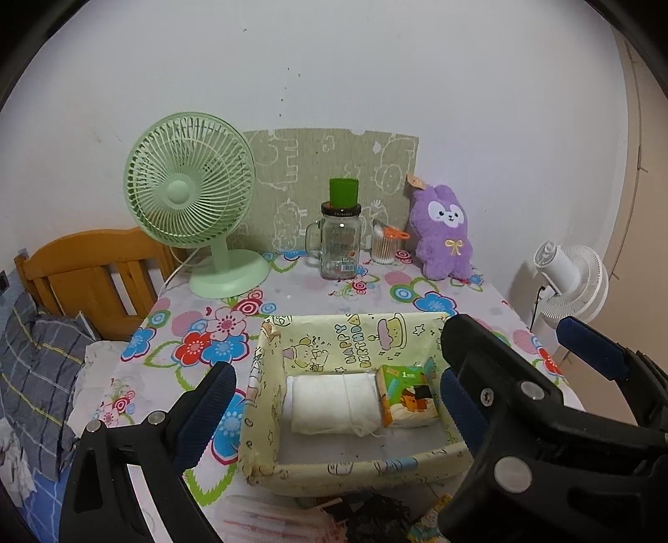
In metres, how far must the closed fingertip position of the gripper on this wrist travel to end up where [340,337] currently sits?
0.128

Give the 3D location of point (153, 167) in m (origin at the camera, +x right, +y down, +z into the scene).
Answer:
(-0.251, -0.169, 0.254)

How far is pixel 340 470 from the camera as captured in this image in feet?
0.422

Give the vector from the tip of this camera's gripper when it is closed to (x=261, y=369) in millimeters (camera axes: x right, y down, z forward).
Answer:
(-62, 30, 69)

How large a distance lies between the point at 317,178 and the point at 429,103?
0.317m

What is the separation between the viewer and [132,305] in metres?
0.606

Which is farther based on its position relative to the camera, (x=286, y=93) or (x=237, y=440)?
(x=286, y=93)

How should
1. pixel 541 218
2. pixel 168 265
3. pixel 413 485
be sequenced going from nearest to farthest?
pixel 413 485 < pixel 168 265 < pixel 541 218

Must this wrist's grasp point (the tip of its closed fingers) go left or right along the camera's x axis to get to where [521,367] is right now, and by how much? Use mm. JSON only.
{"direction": "right", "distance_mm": 48}

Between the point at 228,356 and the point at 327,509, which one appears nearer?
the point at 327,509

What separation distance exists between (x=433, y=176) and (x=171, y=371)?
643 mm

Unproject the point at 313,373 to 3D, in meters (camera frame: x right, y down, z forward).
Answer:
(-0.027, 0.094, 0.285)

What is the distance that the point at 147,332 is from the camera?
0.346 m

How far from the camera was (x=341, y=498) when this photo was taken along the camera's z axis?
16.9 centimetres

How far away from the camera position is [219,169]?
28.9cm

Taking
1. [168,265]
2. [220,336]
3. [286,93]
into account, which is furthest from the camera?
[168,265]

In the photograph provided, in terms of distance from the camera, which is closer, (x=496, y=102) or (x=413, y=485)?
(x=413, y=485)

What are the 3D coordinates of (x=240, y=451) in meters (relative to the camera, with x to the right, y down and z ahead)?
(-0.062, 0.104, 0.135)

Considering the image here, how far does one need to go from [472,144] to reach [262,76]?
50.5 cm

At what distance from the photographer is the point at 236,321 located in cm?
38.2

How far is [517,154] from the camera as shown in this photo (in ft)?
1.643

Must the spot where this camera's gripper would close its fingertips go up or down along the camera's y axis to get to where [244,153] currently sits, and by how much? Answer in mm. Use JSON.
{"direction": "up", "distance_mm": 222}

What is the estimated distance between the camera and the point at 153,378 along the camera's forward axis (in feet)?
0.899

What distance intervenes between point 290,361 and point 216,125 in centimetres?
31.3

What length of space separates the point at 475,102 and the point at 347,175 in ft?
1.259

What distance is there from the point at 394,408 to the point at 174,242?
1.268 feet

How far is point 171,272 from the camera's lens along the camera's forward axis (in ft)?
1.776
